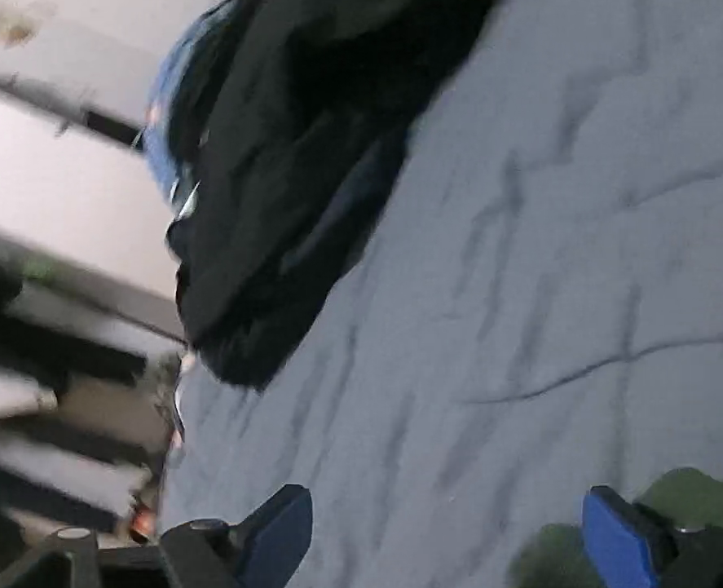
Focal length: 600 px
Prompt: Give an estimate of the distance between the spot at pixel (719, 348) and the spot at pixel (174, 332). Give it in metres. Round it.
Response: Somewhere around 2.05 m.

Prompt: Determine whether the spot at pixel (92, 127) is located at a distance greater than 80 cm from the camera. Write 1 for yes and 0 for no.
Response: 1

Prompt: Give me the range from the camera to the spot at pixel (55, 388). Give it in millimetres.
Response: Its depth is about 1632 mm.

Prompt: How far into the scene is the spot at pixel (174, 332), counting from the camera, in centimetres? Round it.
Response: Around 204 cm.

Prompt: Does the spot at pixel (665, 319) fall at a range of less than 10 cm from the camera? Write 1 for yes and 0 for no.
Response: 0

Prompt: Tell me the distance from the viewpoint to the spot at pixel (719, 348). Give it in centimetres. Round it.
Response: Maybe 14 cm.

